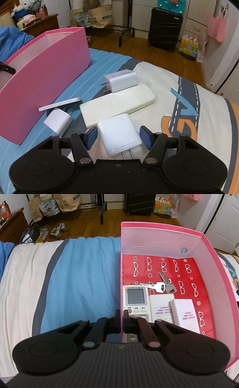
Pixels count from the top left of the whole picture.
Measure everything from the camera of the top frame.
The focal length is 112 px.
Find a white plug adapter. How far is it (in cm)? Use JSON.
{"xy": [119, 132], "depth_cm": 15.1}
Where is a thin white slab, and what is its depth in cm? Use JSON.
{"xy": [60, 104], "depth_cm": 17.7}
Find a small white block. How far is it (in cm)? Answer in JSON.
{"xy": [58, 121], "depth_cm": 17.1}
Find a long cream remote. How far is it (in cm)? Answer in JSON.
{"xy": [118, 105], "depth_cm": 19.2}
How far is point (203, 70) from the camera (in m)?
0.995
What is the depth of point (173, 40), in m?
1.030
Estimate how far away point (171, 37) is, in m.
1.009
